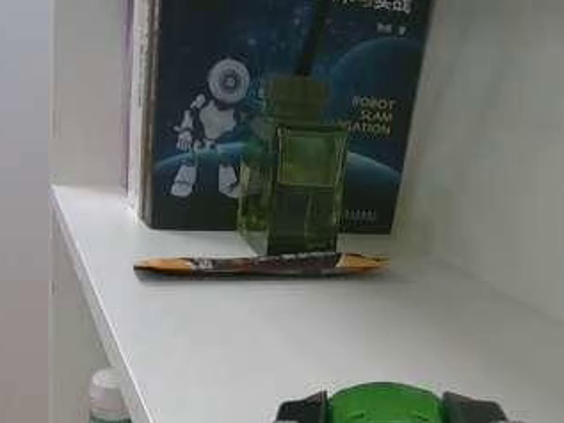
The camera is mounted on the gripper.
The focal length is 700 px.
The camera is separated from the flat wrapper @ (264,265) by 410 mm.
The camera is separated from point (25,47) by 1915 mm.
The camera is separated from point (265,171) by 438 mm.
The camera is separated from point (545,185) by 395 mm.
